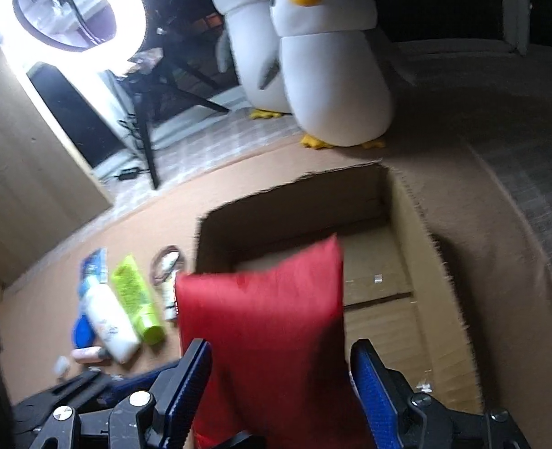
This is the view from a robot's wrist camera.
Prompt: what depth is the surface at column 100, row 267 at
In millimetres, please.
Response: 363 millimetres

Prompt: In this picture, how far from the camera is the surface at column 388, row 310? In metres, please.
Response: 0.202 metres

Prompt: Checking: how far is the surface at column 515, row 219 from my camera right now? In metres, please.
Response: 0.204 metres

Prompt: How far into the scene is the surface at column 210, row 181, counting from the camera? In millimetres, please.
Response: 381 millimetres

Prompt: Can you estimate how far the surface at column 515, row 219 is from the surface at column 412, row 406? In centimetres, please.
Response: 25.0 centimetres

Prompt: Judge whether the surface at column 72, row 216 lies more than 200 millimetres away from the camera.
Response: yes

